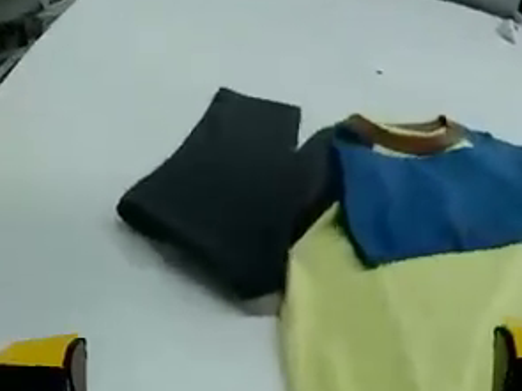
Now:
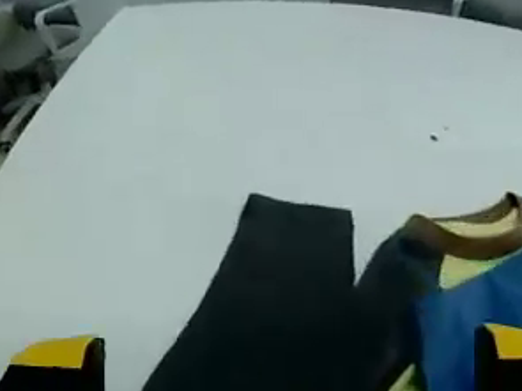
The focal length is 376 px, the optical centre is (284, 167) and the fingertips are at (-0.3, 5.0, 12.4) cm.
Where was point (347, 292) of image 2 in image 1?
[289, 153]
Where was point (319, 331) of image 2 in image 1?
[263, 172]
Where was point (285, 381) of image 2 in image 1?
[233, 197]
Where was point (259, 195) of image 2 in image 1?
[227, 89]
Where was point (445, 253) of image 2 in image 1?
[374, 143]
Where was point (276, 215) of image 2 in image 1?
[239, 103]
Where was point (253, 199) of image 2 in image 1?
[222, 91]
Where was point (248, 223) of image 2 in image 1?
[217, 105]
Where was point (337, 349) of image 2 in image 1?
[276, 183]
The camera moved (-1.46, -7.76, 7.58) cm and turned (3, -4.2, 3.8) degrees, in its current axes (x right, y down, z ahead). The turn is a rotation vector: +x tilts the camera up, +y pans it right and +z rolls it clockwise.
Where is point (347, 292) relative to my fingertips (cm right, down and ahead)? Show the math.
In image 1: (289, 153)
Lens distortion: small
With the camera's turn undone = (289, 153) rotated by (-3, 4.2, -3.8) degrees = (316, 171)
Shift in y = 171 - 292 = -121 px
Pixels from centre = 171 - 167 = 4 px
Depth = (focal length × move down - pixels from centre × move ahead) / shift = (376 × (-7.76) - 4 × 7.58) / (-121) = (-2917.76 - 30.32) / (-121) = -2948.08 / (-121) = 24.4 cm
Right of the camera ≈ 4.3 cm
Down from the camera ≈ 8.5 cm
From the fingertips = (right, down, depth) - fingertips = (4.3, 8.5, 24.4) - (-0.3, 5.0, 12.4) = (4.6, 3.5, 12.0) cm
Between the fingers? no
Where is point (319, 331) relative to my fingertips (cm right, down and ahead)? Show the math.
In image 1: (263, 172)
Lens distortion: too large to triangulate
Estimated depth ≈ 20.6 cm
Right of the camera ≈ 2.1 cm
Down from the camera ≈ 9.7 cm
From the fingertips = (right, down, depth) - fingertips = (2.1, 9.7, 20.6) - (-0.3, 5.0, 12.4) = (2.4, 4.7, 8.2) cm
Between the fingers? no
